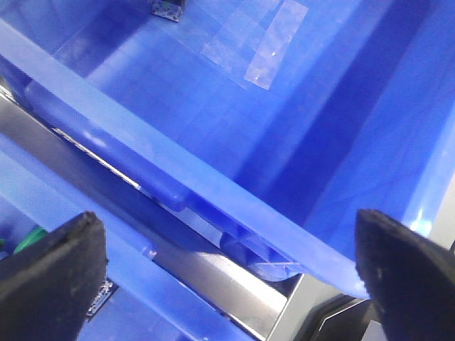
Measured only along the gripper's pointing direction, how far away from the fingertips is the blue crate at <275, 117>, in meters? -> 0.264 meters along the approach axis.
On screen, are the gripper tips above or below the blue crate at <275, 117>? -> In the 2D image, the gripper tips are below the blue crate at <275, 117>.
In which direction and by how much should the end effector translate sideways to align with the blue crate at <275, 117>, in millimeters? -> Probably 54 millimeters right.
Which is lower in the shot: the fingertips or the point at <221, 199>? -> In the shot, the fingertips appear lower than the point at <221, 199>.
